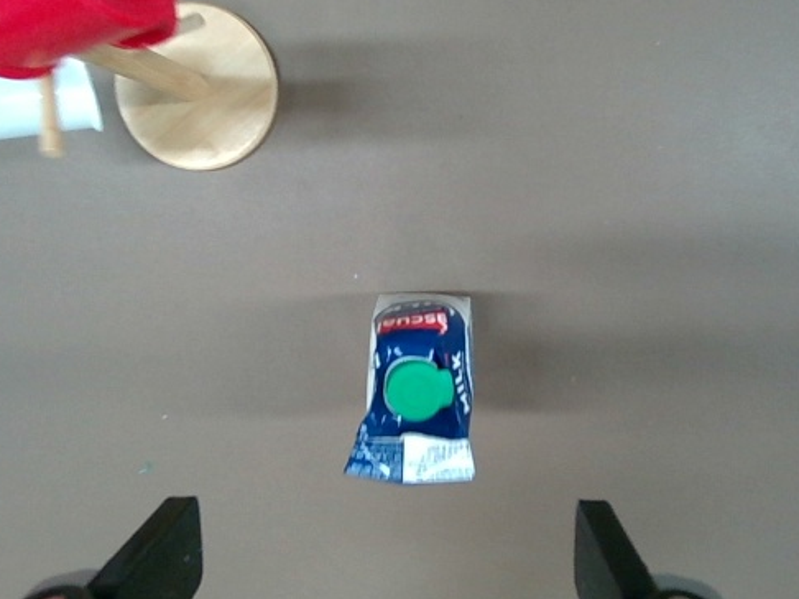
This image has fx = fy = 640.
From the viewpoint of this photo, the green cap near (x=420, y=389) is 33 cm away.
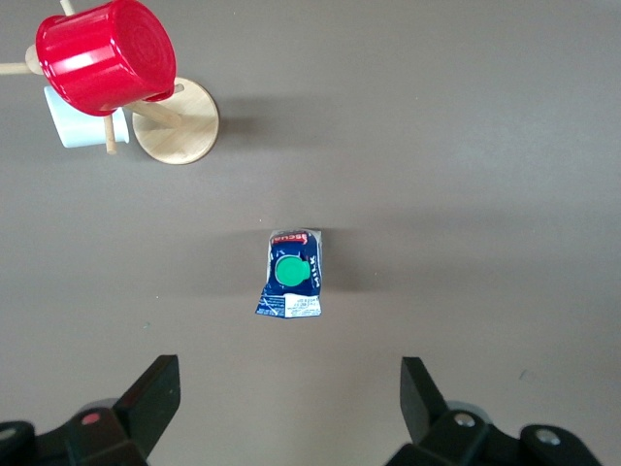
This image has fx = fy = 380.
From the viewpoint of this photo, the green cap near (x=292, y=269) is 39 cm away.
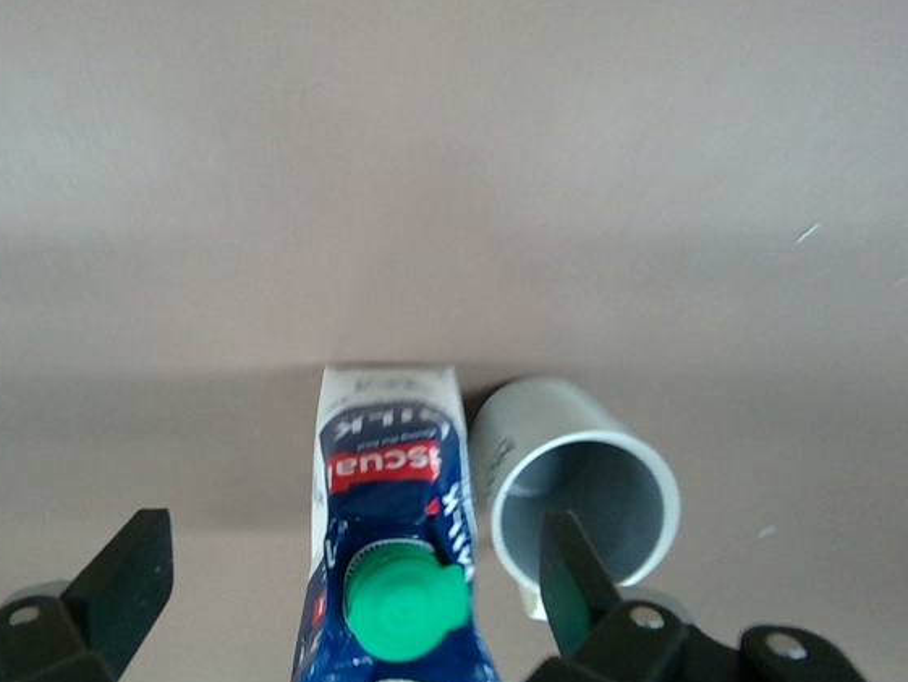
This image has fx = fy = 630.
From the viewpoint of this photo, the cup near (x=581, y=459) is 35 cm away.
